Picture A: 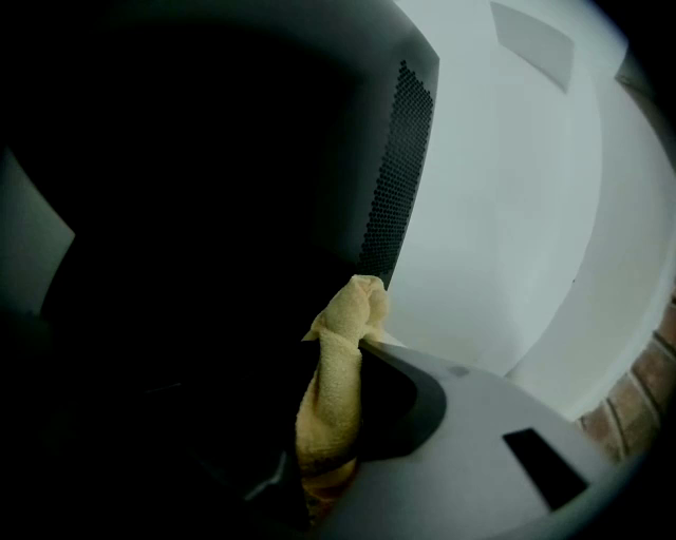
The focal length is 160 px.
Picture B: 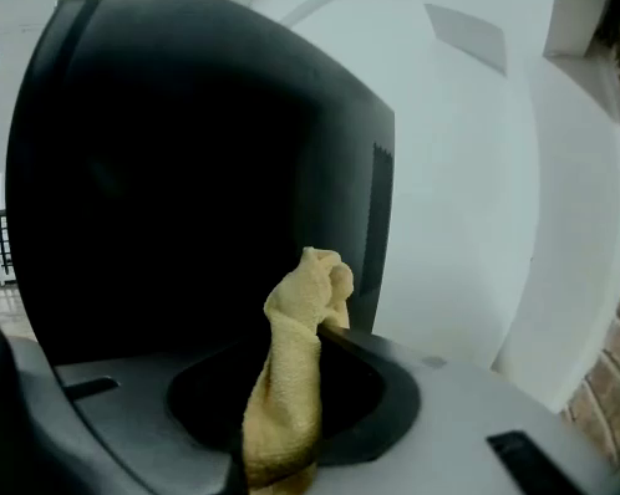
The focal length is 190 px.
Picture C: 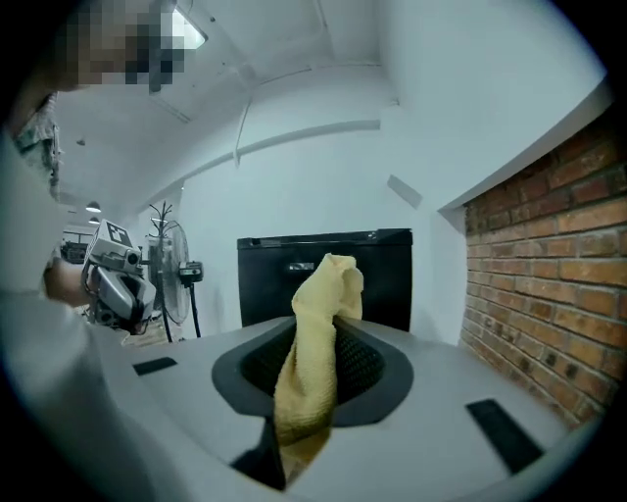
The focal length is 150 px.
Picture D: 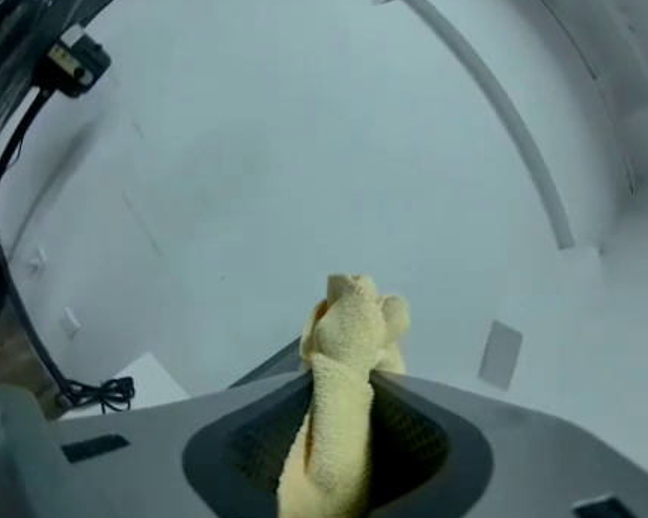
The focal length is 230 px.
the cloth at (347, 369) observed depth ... 91 mm
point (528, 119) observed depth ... 602 mm
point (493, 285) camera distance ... 697 mm
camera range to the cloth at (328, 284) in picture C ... 97 mm
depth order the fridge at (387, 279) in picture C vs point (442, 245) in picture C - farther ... point (442, 245) in picture C
